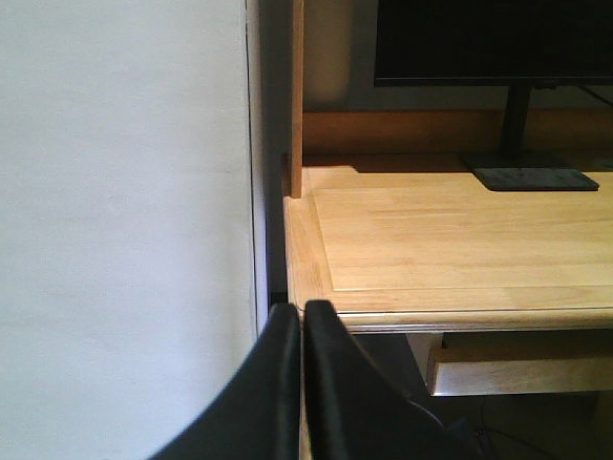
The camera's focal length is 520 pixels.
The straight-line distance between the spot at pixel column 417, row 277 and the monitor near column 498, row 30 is 42.5 cm.
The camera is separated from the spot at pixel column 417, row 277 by 57.4 cm.
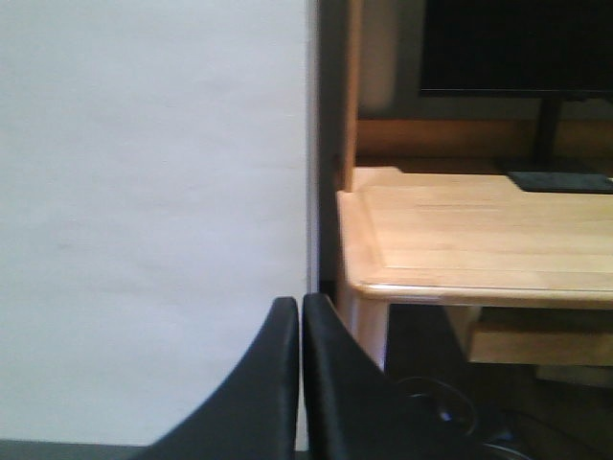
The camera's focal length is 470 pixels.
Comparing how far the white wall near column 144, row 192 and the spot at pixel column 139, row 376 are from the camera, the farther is the spot at pixel column 139, row 376.
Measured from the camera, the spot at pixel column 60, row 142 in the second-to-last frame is 71.4 cm away.
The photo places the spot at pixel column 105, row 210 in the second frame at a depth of 84.7 cm.
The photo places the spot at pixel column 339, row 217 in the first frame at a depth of 71.7 cm.
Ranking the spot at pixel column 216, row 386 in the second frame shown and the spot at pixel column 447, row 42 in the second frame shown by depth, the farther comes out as the spot at pixel column 216, row 386 in the second frame shown.
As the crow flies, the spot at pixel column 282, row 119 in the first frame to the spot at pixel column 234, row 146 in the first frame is 22.7 cm.
